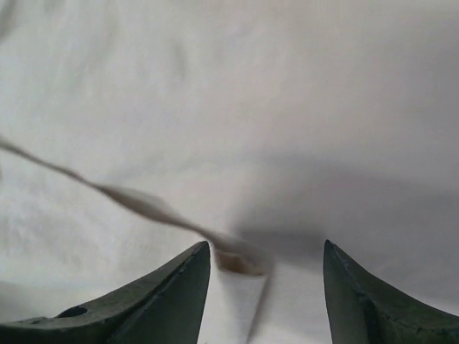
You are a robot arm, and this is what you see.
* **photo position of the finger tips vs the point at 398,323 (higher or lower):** Higher
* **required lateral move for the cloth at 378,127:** Right
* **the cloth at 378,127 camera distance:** 13 centimeters
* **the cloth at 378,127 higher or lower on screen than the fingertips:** Higher
